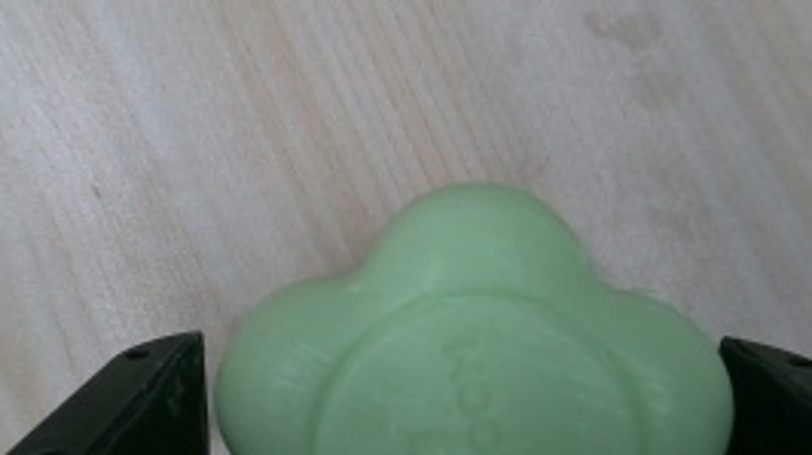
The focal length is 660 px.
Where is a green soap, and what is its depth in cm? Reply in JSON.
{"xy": [474, 404], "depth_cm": 7.5}
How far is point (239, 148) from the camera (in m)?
0.109
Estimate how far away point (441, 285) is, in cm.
7.6
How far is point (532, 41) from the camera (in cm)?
10.8
